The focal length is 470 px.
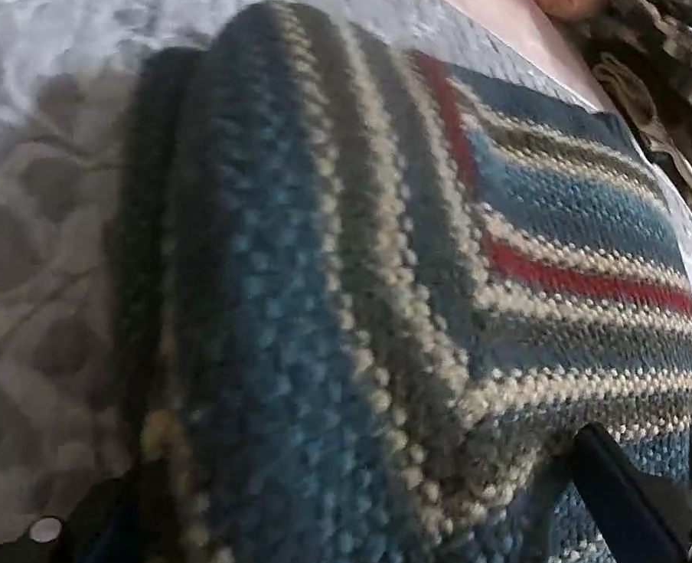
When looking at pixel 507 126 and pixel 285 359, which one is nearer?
pixel 285 359

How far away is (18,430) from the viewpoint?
8.8 cm

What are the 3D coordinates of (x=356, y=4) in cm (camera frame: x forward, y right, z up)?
(24.3, 0.3, 16.3)

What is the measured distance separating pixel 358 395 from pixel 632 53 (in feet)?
2.496

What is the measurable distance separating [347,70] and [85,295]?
8.7 cm

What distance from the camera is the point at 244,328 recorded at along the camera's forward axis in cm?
7.1

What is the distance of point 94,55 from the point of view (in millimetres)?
133

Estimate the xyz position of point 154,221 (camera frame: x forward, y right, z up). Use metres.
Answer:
(0.120, -0.052, 0.016)

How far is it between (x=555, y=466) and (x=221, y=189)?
89 mm

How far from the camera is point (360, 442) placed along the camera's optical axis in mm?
71

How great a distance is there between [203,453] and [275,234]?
3.7 centimetres

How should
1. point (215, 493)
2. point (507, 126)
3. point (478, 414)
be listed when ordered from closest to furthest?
point (215, 493) → point (478, 414) → point (507, 126)

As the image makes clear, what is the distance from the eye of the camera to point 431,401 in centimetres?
7.9

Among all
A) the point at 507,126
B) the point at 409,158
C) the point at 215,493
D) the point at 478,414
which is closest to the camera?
the point at 215,493

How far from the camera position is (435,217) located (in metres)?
0.101

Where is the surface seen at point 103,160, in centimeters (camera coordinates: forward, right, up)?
(12.5, -7.3, 3.6)

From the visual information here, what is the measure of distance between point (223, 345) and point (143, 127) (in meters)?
0.094

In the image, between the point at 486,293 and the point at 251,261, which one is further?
the point at 486,293

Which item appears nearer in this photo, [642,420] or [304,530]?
[304,530]

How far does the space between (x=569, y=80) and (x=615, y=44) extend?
237 mm

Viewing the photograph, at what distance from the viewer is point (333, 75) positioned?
10.2 centimetres

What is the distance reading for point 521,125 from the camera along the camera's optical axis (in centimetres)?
15.2

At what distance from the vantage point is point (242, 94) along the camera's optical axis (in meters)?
0.090
